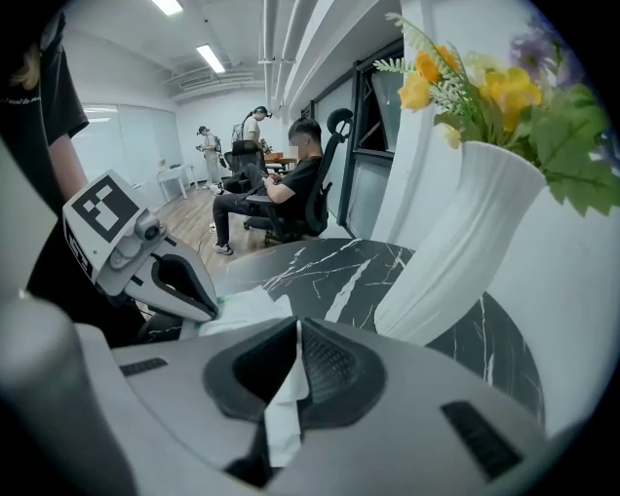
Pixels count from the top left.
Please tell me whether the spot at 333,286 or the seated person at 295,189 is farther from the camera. seated person at 295,189
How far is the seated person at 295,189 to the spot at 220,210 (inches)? 32.2
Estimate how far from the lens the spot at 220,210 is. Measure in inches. 45.9
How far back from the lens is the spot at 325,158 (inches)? 28.0
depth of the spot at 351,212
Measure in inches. 64.2
